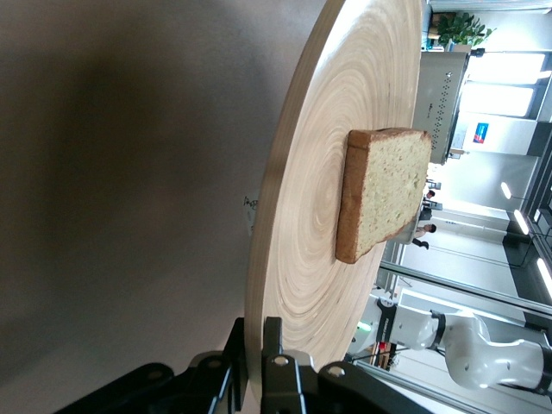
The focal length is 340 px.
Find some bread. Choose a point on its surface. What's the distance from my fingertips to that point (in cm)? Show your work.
Where the fingertips would meet: at (257, 337), depth ~ 16.4 cm
Bread: at (385, 159), depth ~ 25.1 cm
Ahead = object depth - fingertip depth = 25.1 - 16.4 = 8.7 cm
Right of the fingertips ~ 9.1 cm
Down from the fingertips ~ -10.0 cm
Straight-line distance = sqrt(ahead**2 + right**2 + down**2) = sqrt(8.7**2 + 9.1**2 + (-10.0)**2) = 16.1 cm
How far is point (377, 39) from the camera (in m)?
0.217
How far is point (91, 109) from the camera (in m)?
0.159
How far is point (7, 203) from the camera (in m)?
0.136
